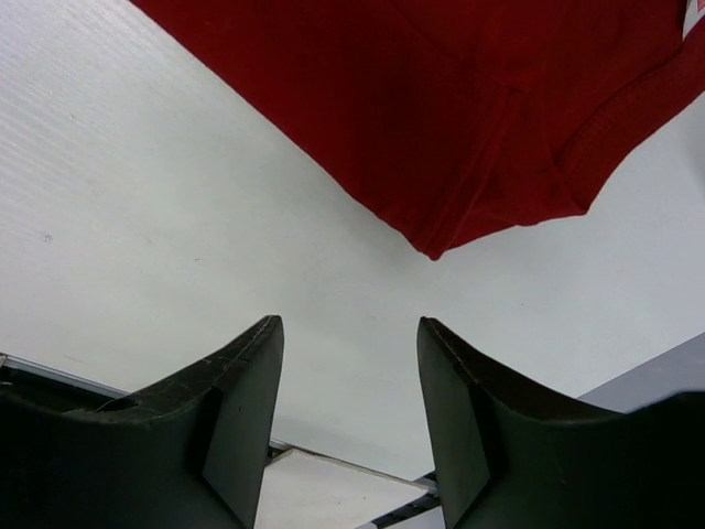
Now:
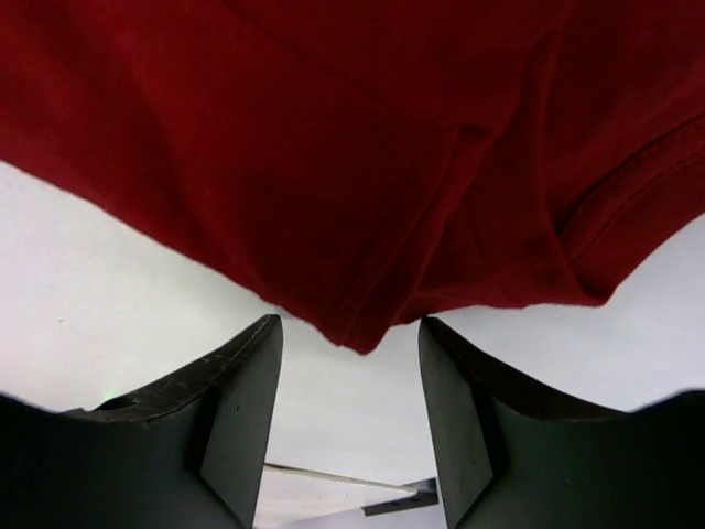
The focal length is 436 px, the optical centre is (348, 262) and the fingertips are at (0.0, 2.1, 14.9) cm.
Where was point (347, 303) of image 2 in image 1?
[432, 217]
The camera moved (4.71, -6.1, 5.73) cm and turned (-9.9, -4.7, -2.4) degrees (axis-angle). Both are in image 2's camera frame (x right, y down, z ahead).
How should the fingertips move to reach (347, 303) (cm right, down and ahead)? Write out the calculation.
Match in image 1: (432, 217)
Lens distortion: small
Corrected for the turn = (432, 217) rotated by (9.9, 4.7, 2.4) degrees = (477, 142)
Shift in y = 142 − 303 = -161 px
Pixels from centre = 142 − 262 = -120 px
Depth = (focal length × move down − pixels from centre × move ahead) ÷ shift = (436 × (-6.1) − (-120) × 5.73) ÷ (-161) = (-2659.6 − (-687.6)) ÷ (-161) = -1972 ÷ (-161) = 12.2 cm
Right of the camera = (x − centre x) × depth ÷ focal length = (347 − 348) × 12.2 ÷ 436 = 0.0 cm
Down from the camera = (y − centre y) × depth ÷ focal length = (303 − 262) × 12.2 ÷ 436 = 1.1 cm
Offset = (right, down, depth) − fingertips = (0.0, 1.1, 12.2) − (0.0, 2.1, 14.9) = (0.0, -1.0, -2.7) cm
If I closed now, would that point be between the fingertips? no
